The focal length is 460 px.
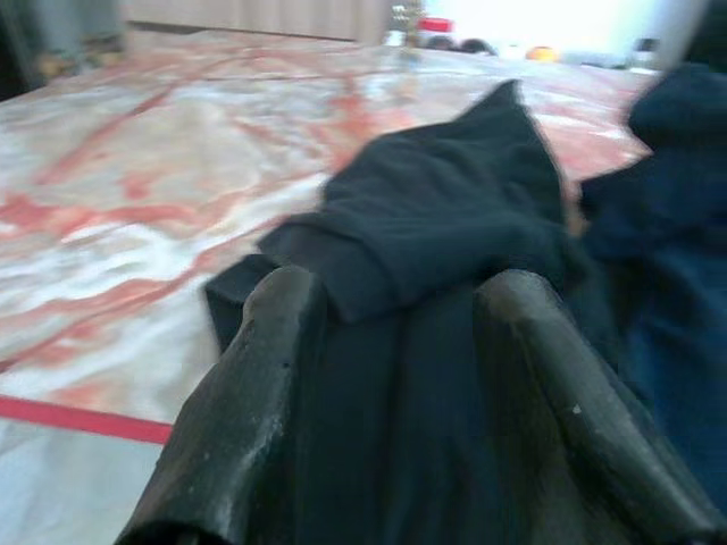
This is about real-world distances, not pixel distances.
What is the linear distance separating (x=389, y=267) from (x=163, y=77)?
54.8cm

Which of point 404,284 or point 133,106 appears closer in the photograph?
point 404,284

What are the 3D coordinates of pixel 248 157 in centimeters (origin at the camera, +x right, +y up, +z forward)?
(-9.5, 9.8, 36.9)

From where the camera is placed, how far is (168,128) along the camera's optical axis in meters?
0.42

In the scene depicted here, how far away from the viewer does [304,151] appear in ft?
1.26

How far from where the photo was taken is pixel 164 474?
0.06 meters

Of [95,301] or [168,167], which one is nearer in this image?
[95,301]

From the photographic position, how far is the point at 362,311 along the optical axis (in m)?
0.18

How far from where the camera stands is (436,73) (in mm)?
659

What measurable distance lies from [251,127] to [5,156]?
7.80 inches

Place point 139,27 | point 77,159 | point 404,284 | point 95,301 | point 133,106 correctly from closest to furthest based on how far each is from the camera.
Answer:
point 404,284, point 95,301, point 77,159, point 133,106, point 139,27

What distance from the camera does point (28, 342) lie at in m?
0.20

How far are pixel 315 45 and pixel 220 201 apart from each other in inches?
23.91

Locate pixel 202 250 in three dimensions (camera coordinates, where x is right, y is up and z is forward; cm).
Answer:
(-9.4, 1.6, 26.3)

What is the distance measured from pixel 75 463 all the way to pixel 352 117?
15.57 inches

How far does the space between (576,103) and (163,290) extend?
542 millimetres

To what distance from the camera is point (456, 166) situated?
0.933 feet

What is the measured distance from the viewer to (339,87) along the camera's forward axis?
22.33 inches

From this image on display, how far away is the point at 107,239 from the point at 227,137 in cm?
17.1

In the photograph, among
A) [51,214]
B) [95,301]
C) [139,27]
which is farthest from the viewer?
[139,27]

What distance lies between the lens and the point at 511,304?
3.24 inches

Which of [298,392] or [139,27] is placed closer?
[298,392]

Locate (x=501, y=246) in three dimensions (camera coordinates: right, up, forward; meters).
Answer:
(0.065, 0.014, 0.214)
